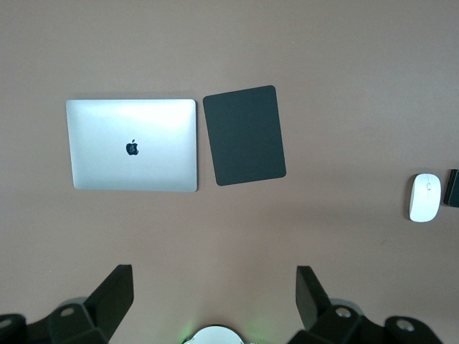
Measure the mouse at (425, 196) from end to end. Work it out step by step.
Real span ≈ 11.3 cm
Edge pixels: (422, 221), (428, 173)
Apparent span = √((428 − 422)² + (221 − 173)²) = 48 px
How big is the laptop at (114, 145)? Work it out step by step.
Real span ≈ 30.5 cm
Edge pixels: (70, 146), (196, 145)
Apparent span = √((196 − 70)² + (146 − 145)²) = 126 px
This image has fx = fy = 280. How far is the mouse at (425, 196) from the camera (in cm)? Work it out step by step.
Distance from the camera = focal length × real span / apparent span = 280 × 11.3 / 48 = 65.9 cm
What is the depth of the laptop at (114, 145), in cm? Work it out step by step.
Distance from the camera = focal length × real span / apparent span = 280 × 30.5 / 126 = 67.8 cm
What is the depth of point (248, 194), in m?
0.658
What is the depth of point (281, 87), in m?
0.614
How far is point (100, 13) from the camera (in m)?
0.608
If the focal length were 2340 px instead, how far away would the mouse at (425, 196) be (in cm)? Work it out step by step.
Distance from the camera = focal length × real span / apparent span = 2340 × 11.3 / 48 = 550.9 cm
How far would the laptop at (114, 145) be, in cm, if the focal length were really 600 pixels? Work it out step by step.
Distance from the camera = focal length × real span / apparent span = 600 × 30.5 / 126 = 145.2 cm
